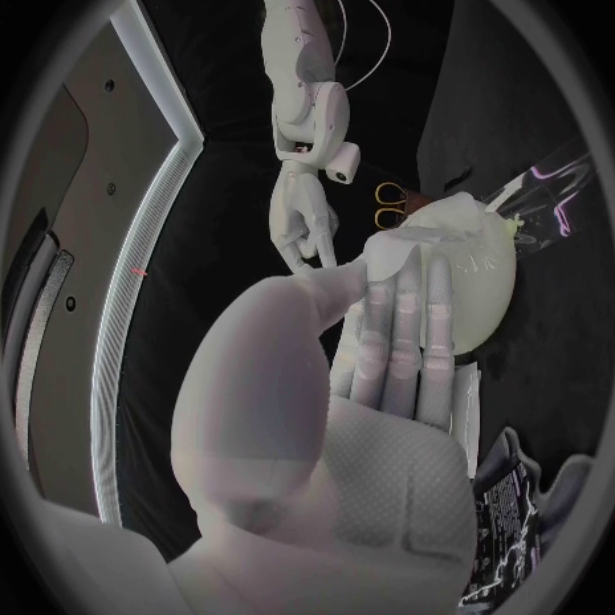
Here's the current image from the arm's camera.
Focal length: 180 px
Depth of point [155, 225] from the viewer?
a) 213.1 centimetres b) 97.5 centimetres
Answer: b
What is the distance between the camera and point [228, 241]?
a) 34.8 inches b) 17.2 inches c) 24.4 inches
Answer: a
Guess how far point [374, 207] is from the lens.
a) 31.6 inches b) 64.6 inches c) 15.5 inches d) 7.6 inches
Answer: a
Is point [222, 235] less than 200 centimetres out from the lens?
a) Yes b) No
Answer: a
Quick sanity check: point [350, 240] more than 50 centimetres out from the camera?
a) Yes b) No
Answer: a
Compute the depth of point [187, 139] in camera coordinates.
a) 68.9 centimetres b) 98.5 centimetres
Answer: b
